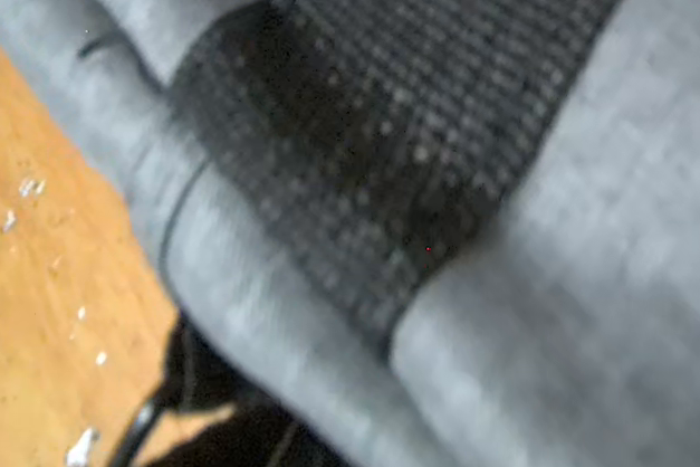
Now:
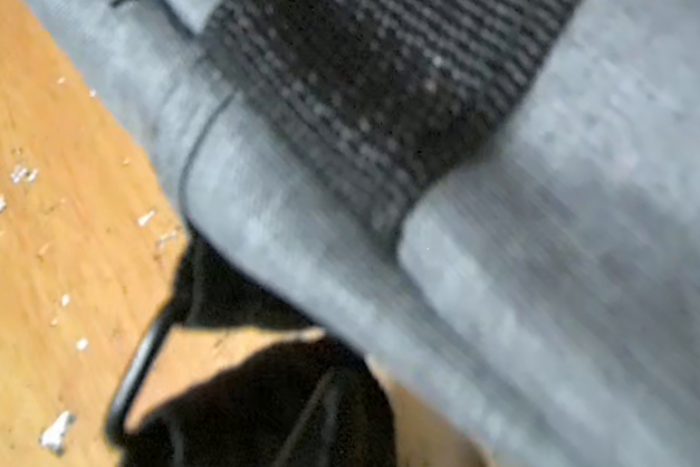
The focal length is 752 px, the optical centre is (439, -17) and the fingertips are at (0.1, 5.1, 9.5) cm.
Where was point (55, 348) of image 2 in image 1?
[74, 363]
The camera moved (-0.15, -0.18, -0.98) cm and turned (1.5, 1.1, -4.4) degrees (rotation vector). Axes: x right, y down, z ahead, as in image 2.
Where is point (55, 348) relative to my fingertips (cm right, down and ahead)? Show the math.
Match in image 1: (74, 363)
Lens distortion: small
Without the rotation = (74, 363) rotated by (-1.5, -1.1, 4.4) degrees = (21, 361)
Disparity in x = 21 - 55 = -34 px
Pixels from centre = 21 - 439 = -418 px
Depth = (focal length · move right - pixels from centre · move ahead) / disparity = (752 · (-0.15) - (-418) · (-0.98)) / (-34) = (-112.8 - 409.64) / (-34) = -522.44 / (-34) = 15.4 cm
Right of the camera ≈ -7.9 cm
Down from the camera ≈ 7.0 cm
Offset = (right, down, depth) - fingertips = (-7.9, 7.0, 15.4) - (0.1, 5.1, 9.5) = (-8.0, 1.9, 5.9) cm
Would closing now pinch that exact spot? no
